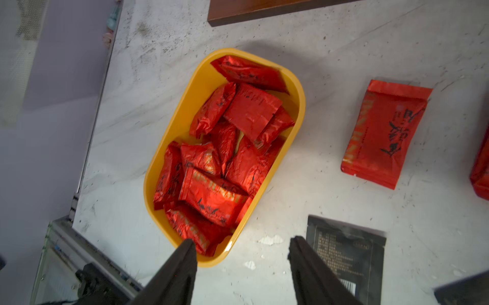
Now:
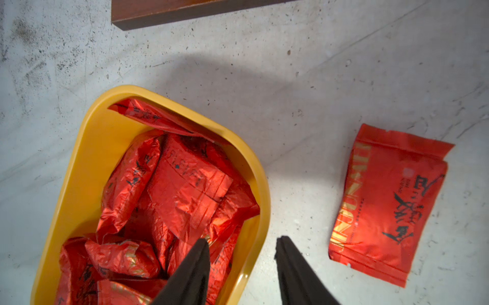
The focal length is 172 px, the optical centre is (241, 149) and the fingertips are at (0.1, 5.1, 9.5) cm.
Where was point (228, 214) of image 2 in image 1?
[275, 127]
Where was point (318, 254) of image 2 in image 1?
[333, 171]
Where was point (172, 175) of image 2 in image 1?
[244, 100]
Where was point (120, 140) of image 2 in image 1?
[208, 88]
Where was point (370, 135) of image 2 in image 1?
[375, 86]
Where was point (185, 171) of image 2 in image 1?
[253, 98]
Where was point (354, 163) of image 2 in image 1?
[363, 104]
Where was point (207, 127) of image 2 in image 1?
[272, 68]
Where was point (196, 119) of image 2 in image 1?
[267, 63]
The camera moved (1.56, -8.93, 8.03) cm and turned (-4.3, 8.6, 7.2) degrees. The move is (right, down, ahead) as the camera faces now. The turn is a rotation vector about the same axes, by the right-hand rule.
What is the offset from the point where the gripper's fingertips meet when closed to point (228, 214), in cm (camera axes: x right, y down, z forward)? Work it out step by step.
Same point in image 1: (275, 127)
Lens distortion: small
With the camera's turn undone = (275, 127) rotated by (4.3, -8.6, -7.2) degrees = (245, 112)
Disparity in y = 112 − 214 = -102 px
Pixels from centre = 112 − 149 = -37 px
Depth = (focal length × move down − pixels from centre × move ahead) ÷ disparity = (172 × (-8.93) − (-37) × 8.03) ÷ (-102) = (-1535.96 − (-297.11)) ÷ (-102) = -1238.85 ÷ (-102) = 12.1 cm
Right of the camera ≈ -0.9 cm
Down from the camera ≈ 4.4 cm
Offset = (right, down, depth) − fingertips = (-0.9, 4.4, 12.1) − (0.1, 5.1, 9.5) = (-1.0, -0.7, 2.6) cm
Between the fingers? no
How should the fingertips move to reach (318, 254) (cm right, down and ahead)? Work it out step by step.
Same point in image 1: (333, 171)
Lens distortion: small
With the camera's turn undone = (333, 171) rotated by (4.3, -8.6, -7.2) degrees = (303, 148)
Disparity in y = 148 − 254 = -106 px
Pixels from centre = 148 − 149 = -1 px
Depth = (focal length × move down − pixels from centre × move ahead) ÷ disparity = (172 × (-8.93) − (-1) × 8.03) ÷ (-106) = (-1535.96 − (-8.03)) ÷ (-106) = -1527.93 ÷ (-106) = 14.4 cm
Right of the camera ≈ 6.5 cm
Down from the camera ≈ 8.3 cm
Offset = (right, down, depth) − fingertips = (6.5, 8.3, 14.4) − (0.1, 5.1, 9.5) = (6.4, 3.2, 4.9) cm
Between the fingers? no
